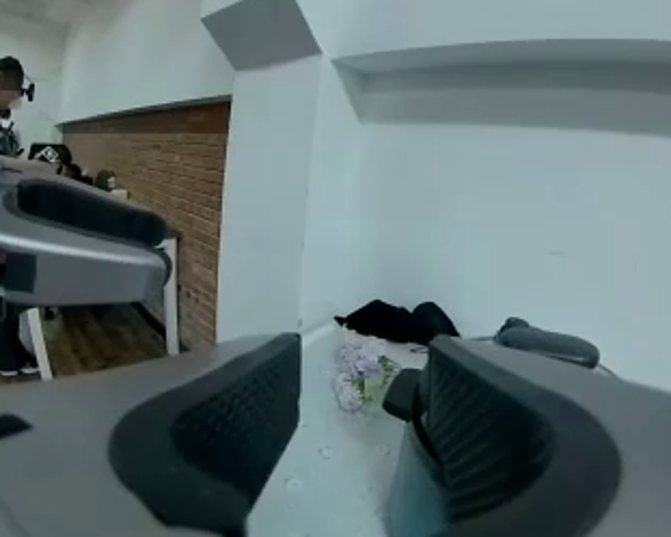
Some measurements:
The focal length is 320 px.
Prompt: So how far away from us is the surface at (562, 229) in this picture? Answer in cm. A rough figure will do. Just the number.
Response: 60

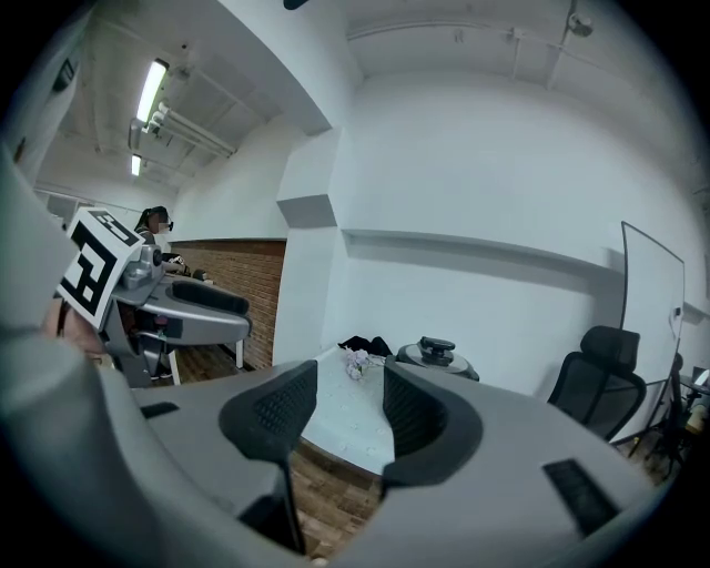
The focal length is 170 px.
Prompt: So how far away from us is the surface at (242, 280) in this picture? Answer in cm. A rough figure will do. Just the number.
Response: 148

